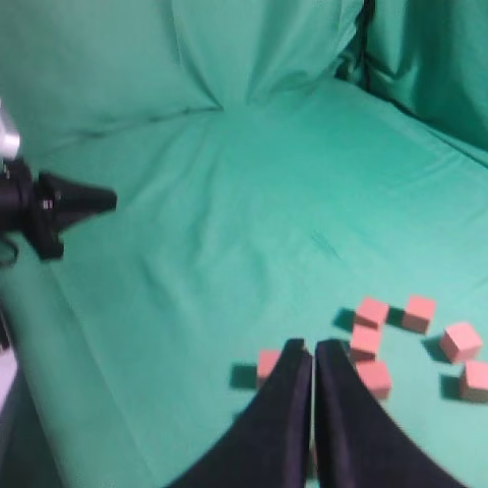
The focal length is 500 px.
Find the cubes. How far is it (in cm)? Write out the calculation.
Pixel: (460, 341)
Edges: (441, 349), (479, 336)
Apparent span = √((479 - 441)² + (349 - 336)²) = 40 px
Physical span ≈ 4.3 cm
Distance = focal length × physical span / apparent span = 500 × 4.3 / 40 = 53.8 cm
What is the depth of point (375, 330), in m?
0.553
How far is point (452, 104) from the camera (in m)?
0.915
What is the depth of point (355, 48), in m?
1.075
